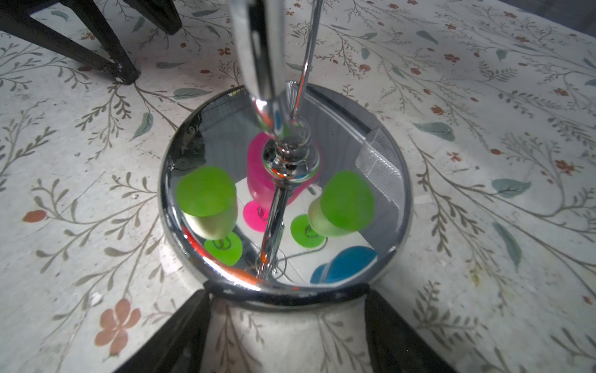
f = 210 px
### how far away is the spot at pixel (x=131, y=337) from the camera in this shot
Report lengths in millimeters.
90

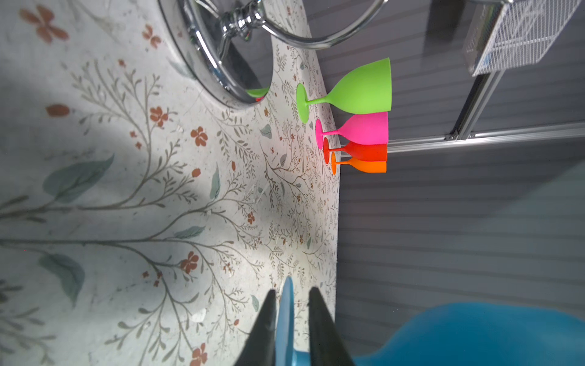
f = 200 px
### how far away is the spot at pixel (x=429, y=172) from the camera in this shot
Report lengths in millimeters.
799

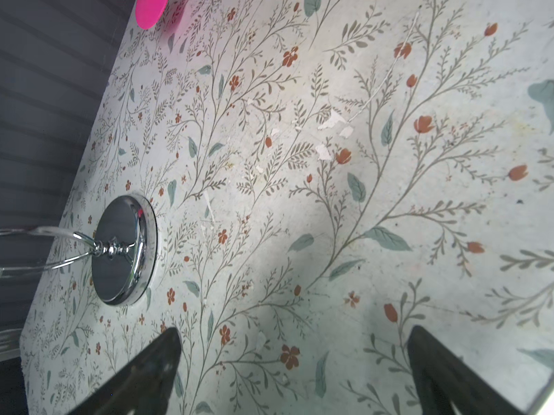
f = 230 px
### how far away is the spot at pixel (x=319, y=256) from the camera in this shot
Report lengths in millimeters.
181

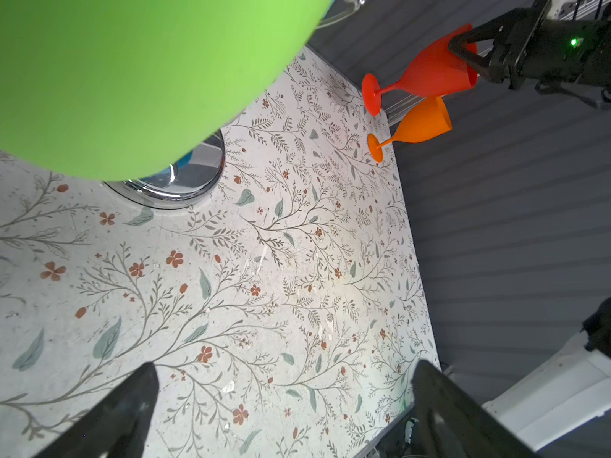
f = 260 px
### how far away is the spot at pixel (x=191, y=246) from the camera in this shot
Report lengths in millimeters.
270

